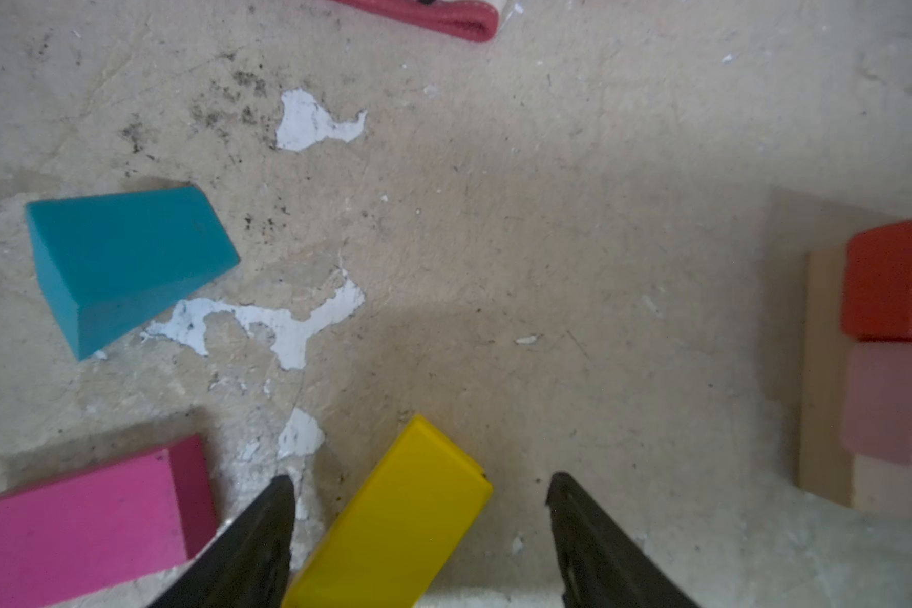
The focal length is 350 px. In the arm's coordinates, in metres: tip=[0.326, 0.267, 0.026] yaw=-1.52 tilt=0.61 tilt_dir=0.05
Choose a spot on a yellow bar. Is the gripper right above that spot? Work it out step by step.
Yellow bar: at (396, 530)
Where the gripper would land: (415, 495)
Gap right in the image ≈ -0.005 m
Gap up in the image ≈ -0.009 m
Image right, in the arm's axes = (cos(yaw), sin(yaw)) = (cos(-1.52), sin(-1.52)) = (0.051, -0.999)
Image up, in the arm's axes = (-sin(yaw), cos(yaw)) = (0.999, 0.051)
Move = gap right * image right + gap up * image up = -0.005 * (0.051, -0.999) + (-0.009) * (0.999, 0.051) = (-0.009, 0.005) m
Goal = tip + move = (0.326, 0.267) + (-0.009, 0.005) = (0.317, 0.272) m
Length of the move = sqrt((-0.009)^2 + 0.005^2) = 0.010 m
Lined up (within 0.02 m)? 0.010 < 0.02, so yes
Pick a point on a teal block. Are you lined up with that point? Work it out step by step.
Teal block: at (125, 253)
Where the gripper would land: (415, 495)
Gap right in the image ≈ -0.079 m
Gap up in the image ≈ 0.062 m
Image right, in the arm's axes = (cos(yaw), sin(yaw)) = (cos(-1.52), sin(-1.52)) = (0.051, -0.999)
Image up, in the arm's axes = (-sin(yaw), cos(yaw)) = (0.999, 0.051)
Move = gap right * image right + gap up * image up = -0.079 * (0.051, -0.999) + 0.062 * (0.999, 0.051) = (0.058, 0.082) m
Goal = tip + move = (0.326, 0.267) + (0.058, 0.082) = (0.384, 0.349) m
Length of the move = sqrt(0.058^2 + 0.082^2) = 0.100 m
Lined up (within 0.02 m)? 0.100 >= 0.02, so no
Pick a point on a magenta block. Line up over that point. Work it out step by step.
Magenta block: at (67, 520)
Where the gripper would land: (415, 495)
Gap right in the image ≈ -0.092 m
Gap up in the image ≈ -0.004 m
Image right, in the arm's axes = (cos(yaw), sin(yaw)) = (cos(-1.52), sin(-1.52)) = (0.051, -0.999)
Image up, in the arm's axes = (-sin(yaw), cos(yaw)) = (0.999, 0.051)
Move = gap right * image right + gap up * image up = -0.092 * (0.051, -0.999) + (-0.004) * (0.999, 0.051) = (-0.009, 0.092) m
Goal = tip + move = (0.326, 0.267) + (-0.009, 0.092) = (0.317, 0.359) m
Length of the move = sqrt((-0.009)^2 + 0.092^2) = 0.092 m
Lined up already (within 0.02 m)? 0.092 >= 0.02, so no
